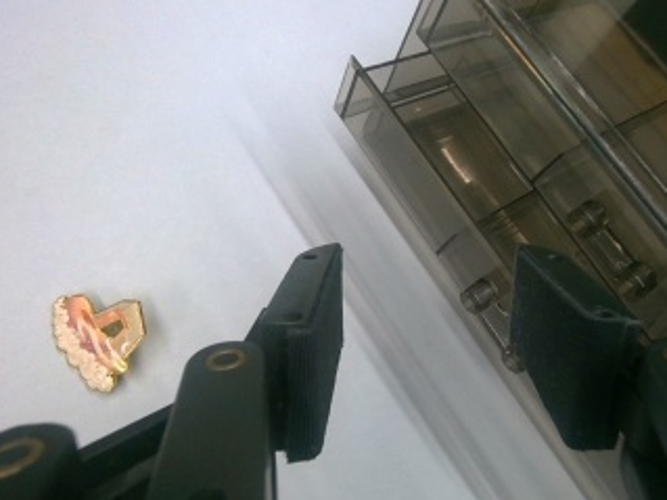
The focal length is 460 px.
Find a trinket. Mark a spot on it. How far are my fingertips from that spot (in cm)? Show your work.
Where the fingertips would meet: pixel (415, 277), depth ≈ 11.2 cm
Trinket: pixel (97, 337), depth ≈ 15.9 cm
Forward = object depth − fingertip depth = 15.9 − 11.2 = 4.7 cm
Right of the fingertips ≈ -10.8 cm
Down from the fingertips ≈ 2.4 cm
Distance = √(forward² + right² + down²) = √(4.7² + (-10.8)² + 2.4²) = 12.0 cm
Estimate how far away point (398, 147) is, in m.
0.224
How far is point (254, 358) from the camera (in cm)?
6.8
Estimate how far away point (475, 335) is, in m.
0.217
